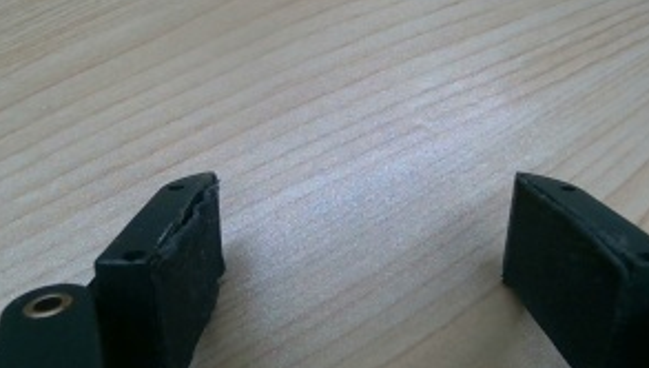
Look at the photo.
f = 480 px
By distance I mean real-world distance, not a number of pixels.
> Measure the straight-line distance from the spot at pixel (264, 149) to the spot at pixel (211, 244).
4cm
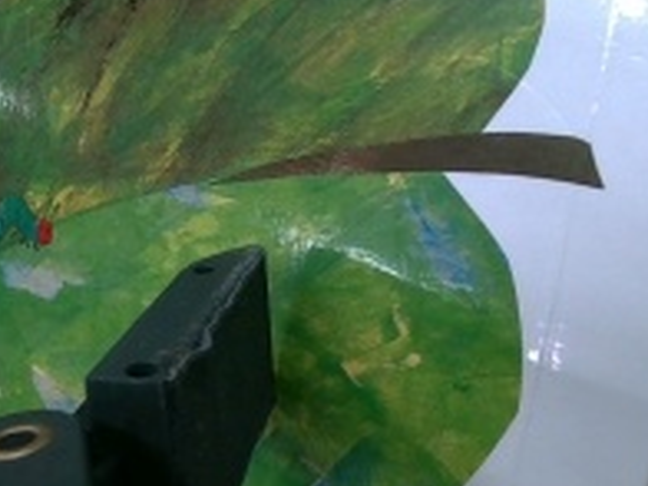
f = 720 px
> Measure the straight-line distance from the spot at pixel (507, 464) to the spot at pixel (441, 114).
4cm
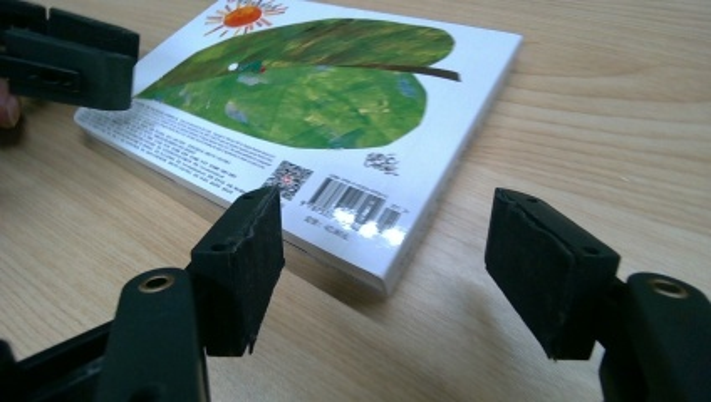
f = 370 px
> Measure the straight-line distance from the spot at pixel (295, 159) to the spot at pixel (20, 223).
13cm
